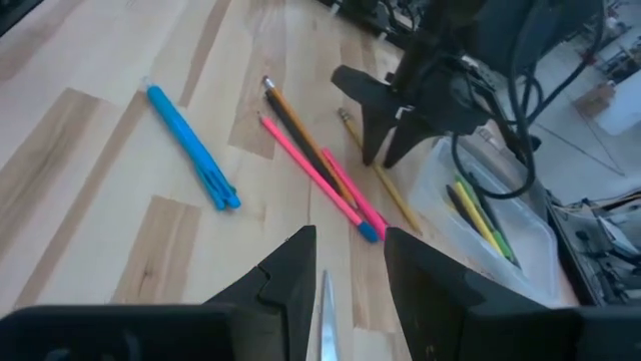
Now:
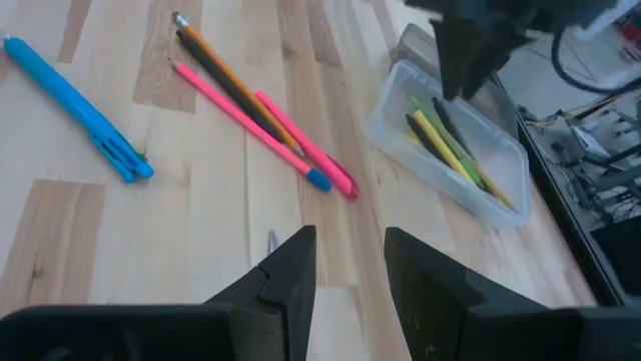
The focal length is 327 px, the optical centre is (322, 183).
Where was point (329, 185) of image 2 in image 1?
[375, 237]
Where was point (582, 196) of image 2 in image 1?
[608, 290]
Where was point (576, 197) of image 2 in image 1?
[601, 290]
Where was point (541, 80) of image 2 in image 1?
[567, 167]
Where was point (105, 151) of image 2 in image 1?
[206, 181]
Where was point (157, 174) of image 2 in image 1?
[243, 206]
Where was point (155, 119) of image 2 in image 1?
[243, 160]
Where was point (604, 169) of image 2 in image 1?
[633, 267]
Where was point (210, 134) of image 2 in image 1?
[283, 179]
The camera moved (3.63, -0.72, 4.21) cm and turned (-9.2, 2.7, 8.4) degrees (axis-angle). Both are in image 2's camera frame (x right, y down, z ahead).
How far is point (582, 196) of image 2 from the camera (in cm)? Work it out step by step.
Match in image 1: (608, 290)
Lens distortion: small
Corrected for the turn = (608, 290) rotated by (9.2, -2.7, -8.4) degrees = (582, 193)
Parallax in y = 193 - 196 = -3 px, too small to triangulate
Depth by eye ≈ 263.8 cm
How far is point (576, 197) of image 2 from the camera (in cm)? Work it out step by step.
Match in image 1: (601, 290)
Lens distortion: small
Corrected for the turn = (601, 290) rotated by (9.2, -2.7, -8.4) degrees = (576, 194)
Parallax in y = 194 - 197 = -3 px, too small to triangulate
Depth by eye ≈ 258.5 cm
